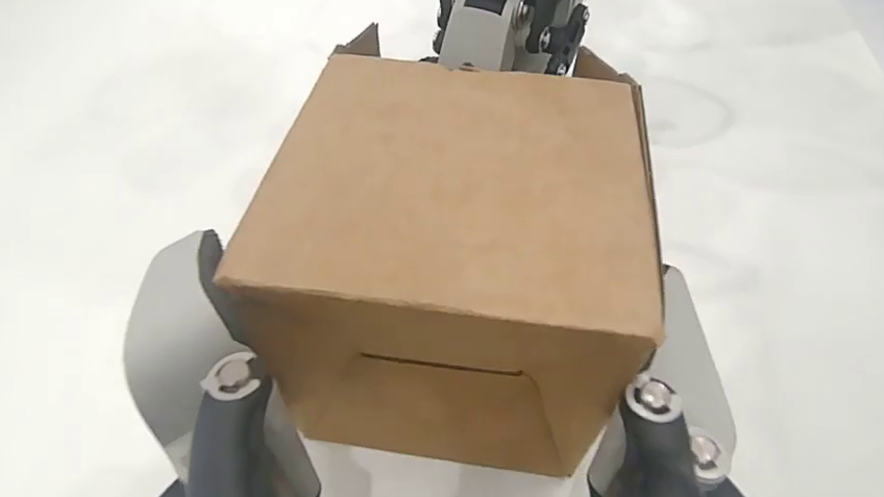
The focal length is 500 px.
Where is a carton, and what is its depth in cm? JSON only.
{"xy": [450, 228], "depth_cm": 10.0}
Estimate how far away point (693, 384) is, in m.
0.094
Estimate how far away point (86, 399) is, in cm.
15.6
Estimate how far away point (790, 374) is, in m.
0.169
